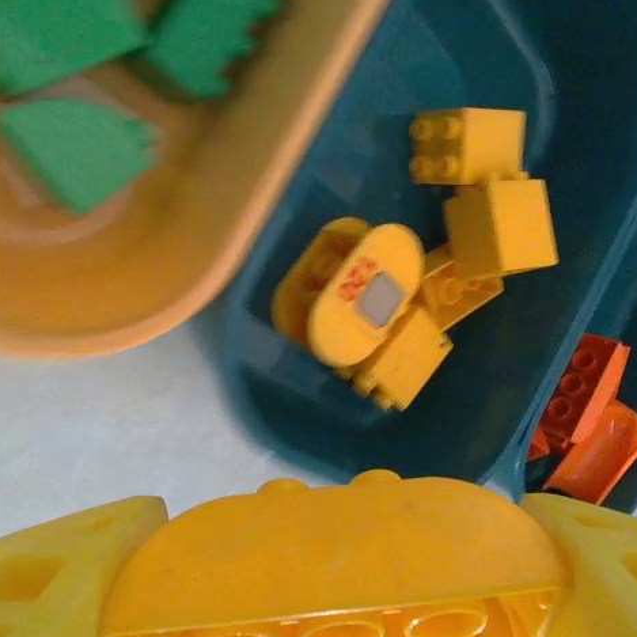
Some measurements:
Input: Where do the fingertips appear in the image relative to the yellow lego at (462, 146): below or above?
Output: Below.
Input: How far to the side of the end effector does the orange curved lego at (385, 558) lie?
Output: Right 5 millimetres.
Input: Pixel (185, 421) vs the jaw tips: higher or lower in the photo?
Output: Higher.
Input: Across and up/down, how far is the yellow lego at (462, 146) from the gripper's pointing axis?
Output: Right 53 millimetres; up 41 millimetres.
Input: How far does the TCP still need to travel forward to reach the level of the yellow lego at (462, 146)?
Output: 168 millimetres.
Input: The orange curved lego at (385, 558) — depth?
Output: 66 millimetres.
